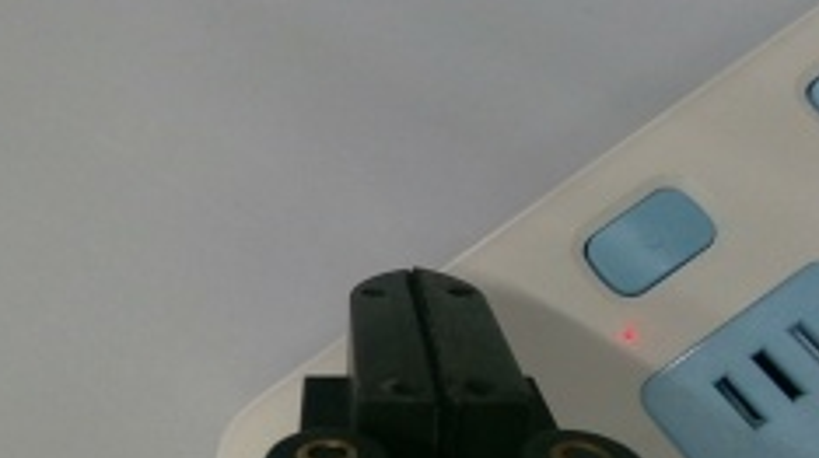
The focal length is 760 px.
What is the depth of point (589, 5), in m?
0.158
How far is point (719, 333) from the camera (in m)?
0.105
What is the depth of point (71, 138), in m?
0.175
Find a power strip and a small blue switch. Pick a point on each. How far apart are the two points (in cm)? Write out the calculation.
Power strip: pixel (778, 291), depth ≈ 10.5 cm
Small blue switch: pixel (645, 246), depth ≈ 11.1 cm
Difference across the image ≈ 1.8 cm
Depth difference = 11.1 - 10.5 = 0.6 cm
Straight-line distance = √(difference across the image² + depth difference²) = √(1.8² + 0.6²) = 1.9 cm
